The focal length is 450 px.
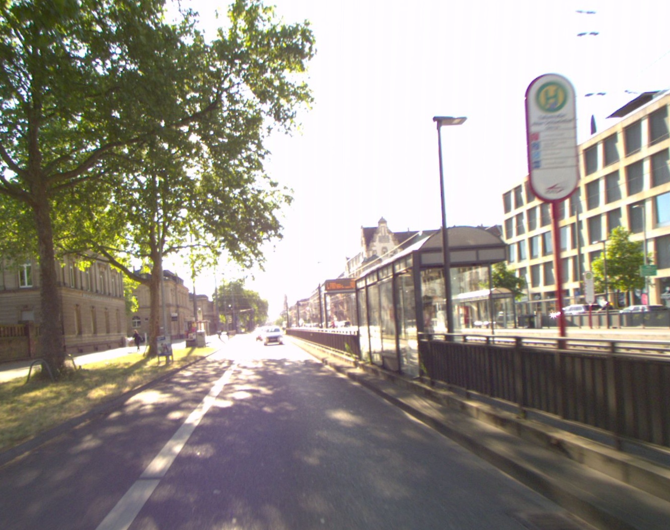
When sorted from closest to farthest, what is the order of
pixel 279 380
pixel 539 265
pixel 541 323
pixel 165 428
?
pixel 165 428, pixel 279 380, pixel 541 323, pixel 539 265

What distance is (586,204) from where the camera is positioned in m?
56.1

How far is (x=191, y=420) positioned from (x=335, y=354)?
463 inches

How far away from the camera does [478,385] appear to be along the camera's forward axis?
259 inches

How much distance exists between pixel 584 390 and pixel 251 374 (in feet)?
39.4

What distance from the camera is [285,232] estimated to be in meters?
24.9

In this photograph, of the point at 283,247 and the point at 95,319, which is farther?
the point at 95,319

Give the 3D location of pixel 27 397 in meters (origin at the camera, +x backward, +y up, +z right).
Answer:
(-10.09, -3.31, -7.90)

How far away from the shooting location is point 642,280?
40.2 metres

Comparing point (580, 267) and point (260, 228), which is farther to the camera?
point (580, 267)

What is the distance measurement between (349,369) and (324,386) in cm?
302

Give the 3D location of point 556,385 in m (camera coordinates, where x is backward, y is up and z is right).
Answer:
(-4.91, -1.24, 2.19)

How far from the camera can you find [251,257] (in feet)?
105

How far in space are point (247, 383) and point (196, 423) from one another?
531 cm

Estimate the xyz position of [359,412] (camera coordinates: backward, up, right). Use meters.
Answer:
(-8.17, -2.71, 0.38)

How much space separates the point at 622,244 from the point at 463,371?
40.8m

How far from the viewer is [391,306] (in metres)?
10.7

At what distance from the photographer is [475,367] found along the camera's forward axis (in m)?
6.60

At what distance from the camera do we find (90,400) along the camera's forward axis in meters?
9.17

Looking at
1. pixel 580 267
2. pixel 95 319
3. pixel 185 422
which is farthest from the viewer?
pixel 580 267

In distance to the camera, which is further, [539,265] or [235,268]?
[539,265]

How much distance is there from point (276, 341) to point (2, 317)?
21.3m

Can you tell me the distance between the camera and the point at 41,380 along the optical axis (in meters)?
12.2
